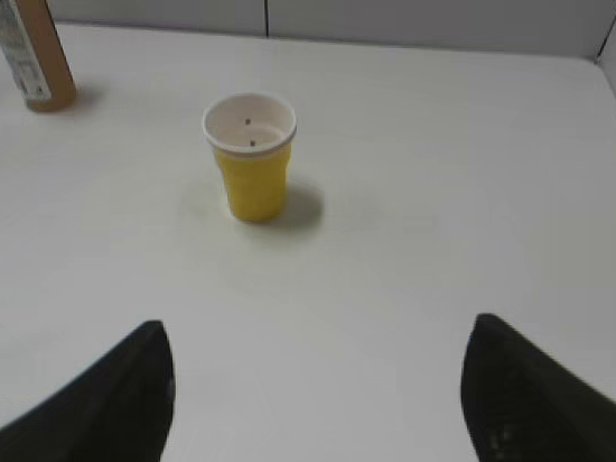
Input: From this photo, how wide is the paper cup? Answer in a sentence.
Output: The real-world width of the paper cup is close to 5.6 cm.
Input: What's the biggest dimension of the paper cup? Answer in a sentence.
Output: Tip to tip, the paper cup measures about 10.3 cm.
